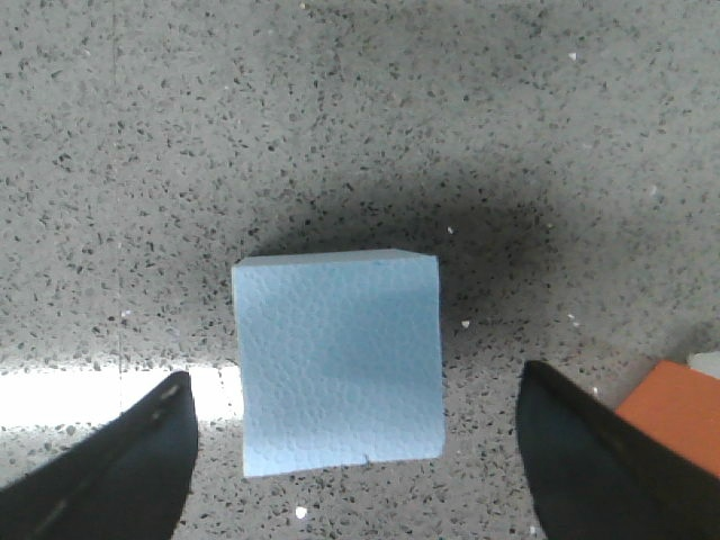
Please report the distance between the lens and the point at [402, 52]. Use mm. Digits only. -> 220
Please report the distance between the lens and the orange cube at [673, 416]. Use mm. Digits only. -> 207
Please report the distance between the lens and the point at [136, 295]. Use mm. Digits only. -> 208
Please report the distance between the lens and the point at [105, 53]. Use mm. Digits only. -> 204
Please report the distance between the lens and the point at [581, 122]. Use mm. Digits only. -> 231
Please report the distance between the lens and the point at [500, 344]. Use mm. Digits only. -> 228
